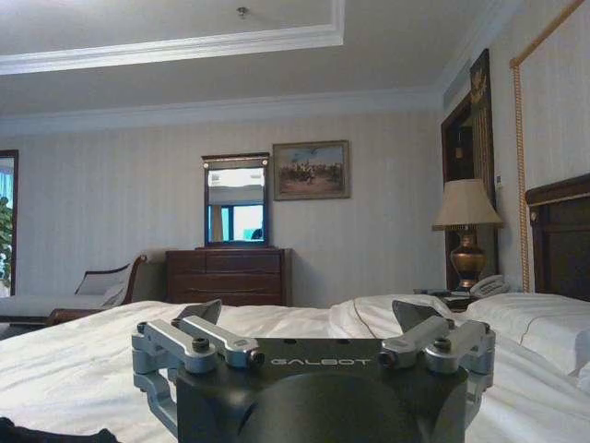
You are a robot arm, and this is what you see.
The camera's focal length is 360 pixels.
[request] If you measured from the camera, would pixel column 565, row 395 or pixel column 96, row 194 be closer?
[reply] Pixel column 565, row 395
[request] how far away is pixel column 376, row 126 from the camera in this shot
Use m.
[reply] Around 3.71 m
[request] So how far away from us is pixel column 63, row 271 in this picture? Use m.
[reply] Around 4.04 m
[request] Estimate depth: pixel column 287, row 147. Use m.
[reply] Around 3.80 m
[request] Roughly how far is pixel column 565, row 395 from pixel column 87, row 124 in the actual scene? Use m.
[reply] Around 4.73 m
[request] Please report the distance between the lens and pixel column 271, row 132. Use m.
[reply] Around 3.84 m
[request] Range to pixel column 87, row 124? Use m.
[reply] Around 4.12 m
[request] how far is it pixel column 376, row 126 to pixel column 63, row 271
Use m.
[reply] Around 3.78 m
